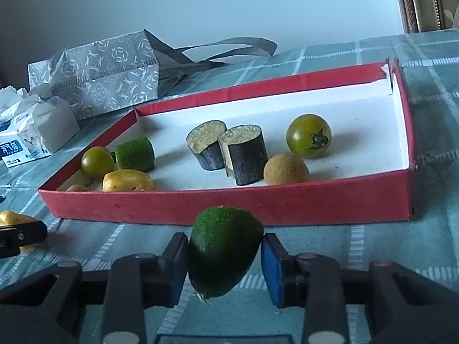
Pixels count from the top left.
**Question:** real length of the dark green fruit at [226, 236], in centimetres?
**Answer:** I'd guess 3.5 cm.

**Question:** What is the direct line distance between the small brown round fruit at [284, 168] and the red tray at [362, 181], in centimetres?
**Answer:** It comes to 6.2 cm.

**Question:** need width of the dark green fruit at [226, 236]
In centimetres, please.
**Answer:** I'd estimate 2.3 cm.

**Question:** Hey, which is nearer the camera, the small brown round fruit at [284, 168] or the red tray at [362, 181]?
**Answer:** The red tray, it seems.

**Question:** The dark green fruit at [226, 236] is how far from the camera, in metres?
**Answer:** That's 0.121 m.

